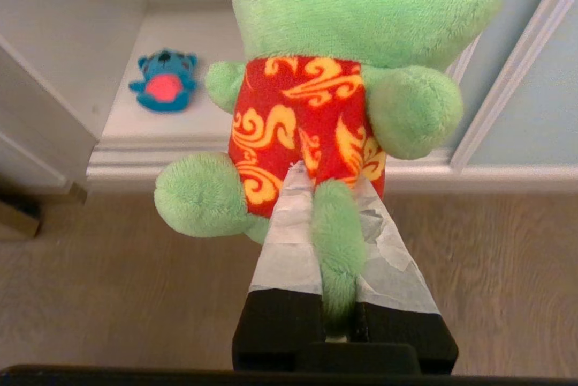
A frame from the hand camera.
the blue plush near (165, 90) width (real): 12 cm.
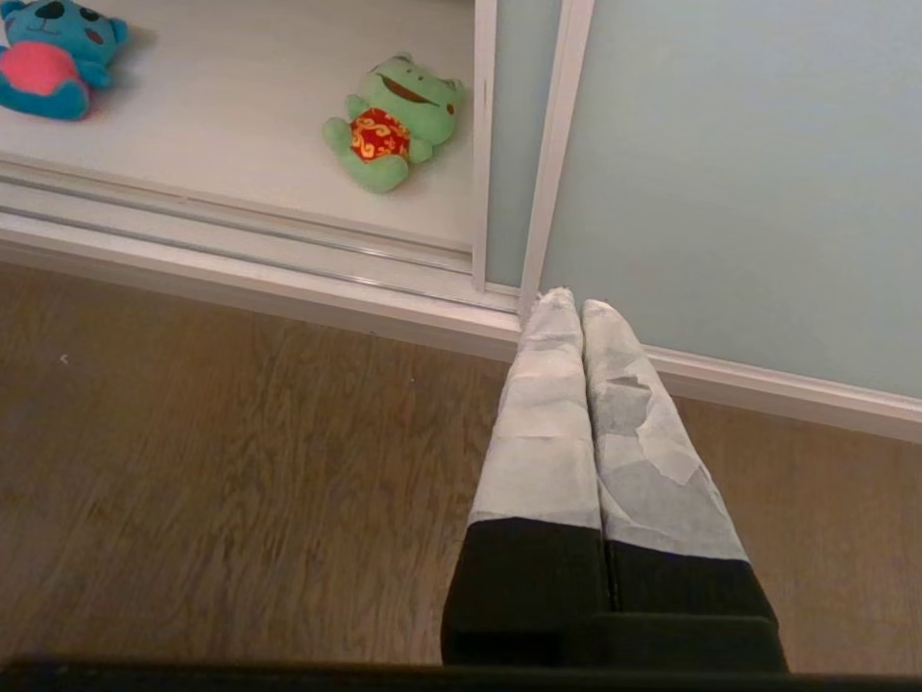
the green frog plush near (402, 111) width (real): 16 cm.
